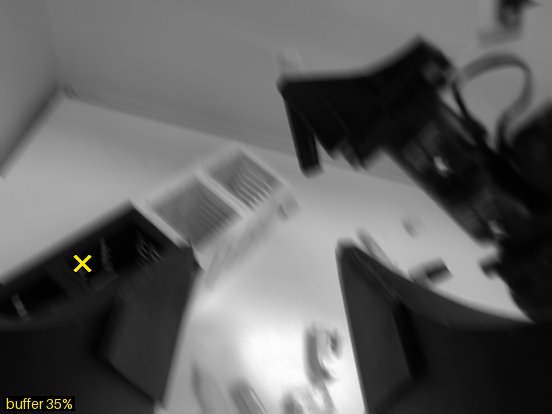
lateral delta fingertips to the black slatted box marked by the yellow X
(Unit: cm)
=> Left by 18.5 cm.
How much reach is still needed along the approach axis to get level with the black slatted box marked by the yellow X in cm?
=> 8.6 cm.
